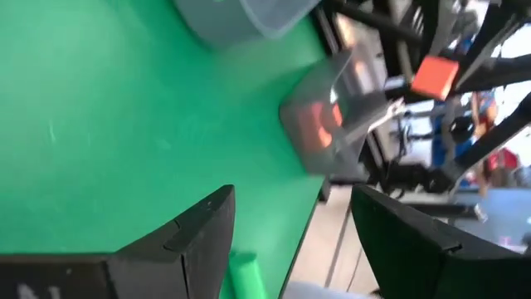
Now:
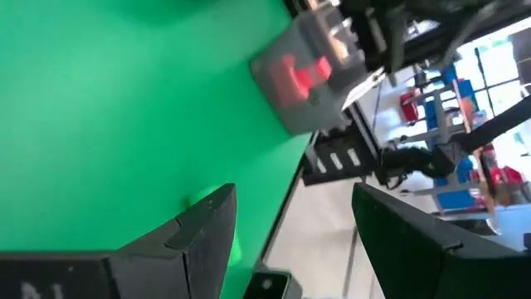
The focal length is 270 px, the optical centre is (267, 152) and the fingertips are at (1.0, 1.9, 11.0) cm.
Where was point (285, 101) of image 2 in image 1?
[309, 146]
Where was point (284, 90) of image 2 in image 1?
[309, 136]
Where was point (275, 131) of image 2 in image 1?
[296, 171]
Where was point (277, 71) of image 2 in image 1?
[304, 119]
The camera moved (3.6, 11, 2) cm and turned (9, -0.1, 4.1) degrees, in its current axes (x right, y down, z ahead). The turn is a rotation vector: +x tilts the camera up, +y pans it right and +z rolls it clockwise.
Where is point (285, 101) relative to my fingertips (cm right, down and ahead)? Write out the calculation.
Match in image 1: (309, 146)
Lens distortion: small
Without the rotation = (309, 146) rotated by (-9, 0.1, -4.1) degrees = (311, 186)
Shift in y = 186 − 101 = 85 px
Pixels from centre = 186 − 152 = 34 px
Depth = (focal length × move down − pixels from centre × move ahead) ÷ shift = (270 × 11 − 34 × 2) ÷ 85 = (2970 − 68) ÷ 85 = 2902 ÷ 85 = 34.1 cm
Right of the camera = (x − centre x) × depth ÷ focal length = (285 − 267) × 34.1 ÷ 270 = 2.3 cm
Down from the camera = (y − centre y) × depth ÷ focal length = (101 − 152) × 34.1 ÷ 270 = -6.4 cm
Offset = (right, down, depth) − fingertips = (2.3, -6.4, 34.1) − (1.0, 1.9, 11.0) = (1.3, -8.3, 23.1) cm
If I closed now, would that point be between the fingertips? no
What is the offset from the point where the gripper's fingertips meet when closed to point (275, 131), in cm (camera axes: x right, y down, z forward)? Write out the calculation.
Match in image 1: (296, 171)
Lens distortion: small
Without the rotation = (296, 171) rotated by (-9, 0.1, -4.1) degrees = (300, 212)
Shift in y = 212 − 131 = 81 px
Pixels from centre = 212 − 152 = 60 px
Depth = (focal length × move down − pixels from centre × move ahead) ÷ shift = (270 × 11 − 60 × 2) ÷ 81 = (2970 − 120) ÷ 81 = 2850 ÷ 81 = 35.2 cm
Right of the camera = (x − centre x) × depth ÷ focal length = (275 − 267) × 35.2 ÷ 270 = 1.0 cm
Down from the camera = (y − centre y) × depth ÷ focal length = (131 − 152) × 35.2 ÷ 270 = -2.7 cm
Offset = (right, down, depth) − fingertips = (1.0, -2.7, 35.2) − (1.0, 1.9, 11.0) = (0.0, -4.6, 24.2) cm
If I closed now, would that point be between the fingertips? no
